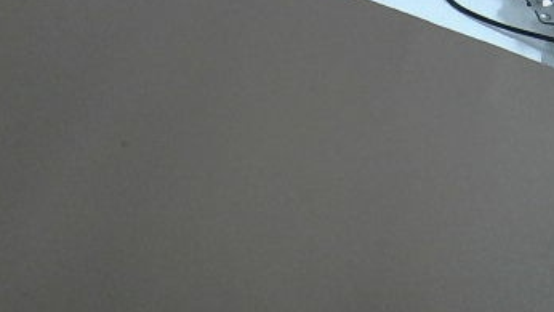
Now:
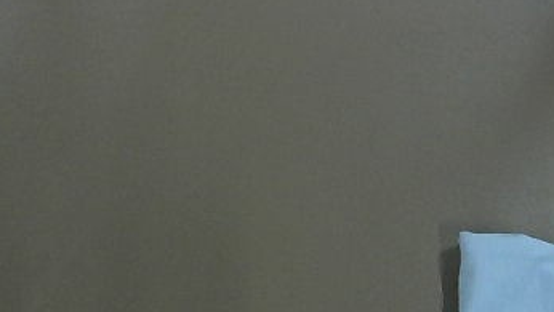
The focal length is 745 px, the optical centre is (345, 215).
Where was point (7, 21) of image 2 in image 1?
out of view
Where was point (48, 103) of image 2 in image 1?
out of view
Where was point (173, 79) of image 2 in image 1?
out of view
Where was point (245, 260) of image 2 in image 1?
out of view
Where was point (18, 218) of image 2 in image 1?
out of view
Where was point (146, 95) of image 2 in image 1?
out of view
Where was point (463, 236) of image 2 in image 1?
out of view
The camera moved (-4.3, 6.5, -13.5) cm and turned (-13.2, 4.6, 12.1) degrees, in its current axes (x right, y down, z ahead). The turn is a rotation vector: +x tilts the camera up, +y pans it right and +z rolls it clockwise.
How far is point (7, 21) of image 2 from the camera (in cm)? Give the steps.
Same point in image 1: out of view, so can't triangulate
Estimated depth ~ 34.7 cm
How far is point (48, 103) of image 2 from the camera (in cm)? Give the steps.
Same point in image 1: out of view, so can't triangulate
Estimated depth ~ 33.5 cm
